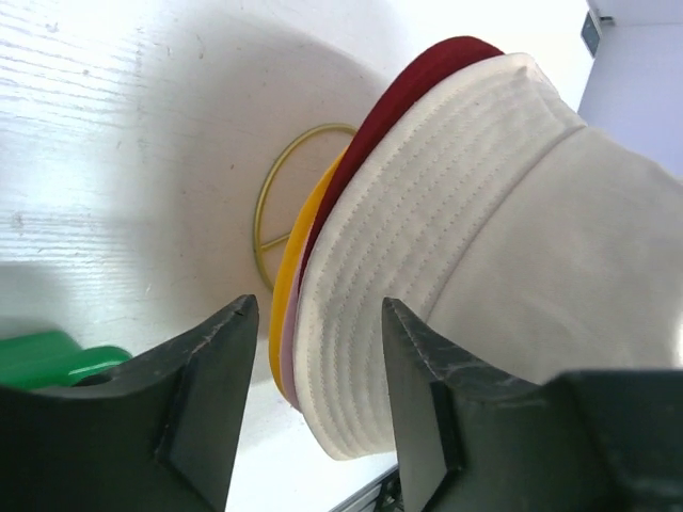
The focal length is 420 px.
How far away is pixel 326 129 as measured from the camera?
11.95 inches

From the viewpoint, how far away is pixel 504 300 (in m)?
0.15

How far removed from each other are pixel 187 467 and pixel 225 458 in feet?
0.10

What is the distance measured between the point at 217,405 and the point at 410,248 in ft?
0.31

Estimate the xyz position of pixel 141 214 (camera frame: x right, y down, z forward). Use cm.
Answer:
(-10.4, -2.4, 22.5)

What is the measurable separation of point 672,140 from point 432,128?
0.75m

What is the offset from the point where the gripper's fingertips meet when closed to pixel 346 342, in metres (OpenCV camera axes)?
(0.011, 0.018, 0.028)

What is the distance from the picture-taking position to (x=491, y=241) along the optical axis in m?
0.16

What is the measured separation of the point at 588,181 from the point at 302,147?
0.610 ft

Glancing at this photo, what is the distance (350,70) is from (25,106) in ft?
0.67

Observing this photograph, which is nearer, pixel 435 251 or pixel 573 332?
pixel 573 332

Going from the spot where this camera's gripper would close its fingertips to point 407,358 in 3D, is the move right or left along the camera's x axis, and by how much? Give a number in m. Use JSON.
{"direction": "right", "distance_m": 0.022}

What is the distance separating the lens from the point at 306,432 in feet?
1.35

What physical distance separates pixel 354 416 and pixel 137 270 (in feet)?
0.47

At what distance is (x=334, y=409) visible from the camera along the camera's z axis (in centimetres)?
19.3

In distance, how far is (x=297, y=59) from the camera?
26.7cm

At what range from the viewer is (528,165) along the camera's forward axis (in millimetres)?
164

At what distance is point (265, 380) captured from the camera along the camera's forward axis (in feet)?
1.12

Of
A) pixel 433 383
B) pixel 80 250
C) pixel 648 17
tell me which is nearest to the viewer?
pixel 433 383

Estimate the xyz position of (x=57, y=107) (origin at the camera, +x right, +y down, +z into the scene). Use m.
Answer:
(-0.122, -0.067, 0.183)

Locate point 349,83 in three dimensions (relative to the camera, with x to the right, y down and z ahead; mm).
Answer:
(12, -129, 306)

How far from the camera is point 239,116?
25.0 cm

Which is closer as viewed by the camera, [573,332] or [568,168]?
[573,332]

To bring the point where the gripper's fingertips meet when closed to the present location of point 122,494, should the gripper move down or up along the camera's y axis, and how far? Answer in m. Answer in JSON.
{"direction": "down", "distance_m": 0.019}

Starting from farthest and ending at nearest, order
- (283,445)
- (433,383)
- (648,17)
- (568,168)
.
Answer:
(648,17) → (283,445) → (568,168) → (433,383)

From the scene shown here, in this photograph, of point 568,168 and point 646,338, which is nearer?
point 646,338

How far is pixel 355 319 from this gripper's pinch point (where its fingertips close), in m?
0.03
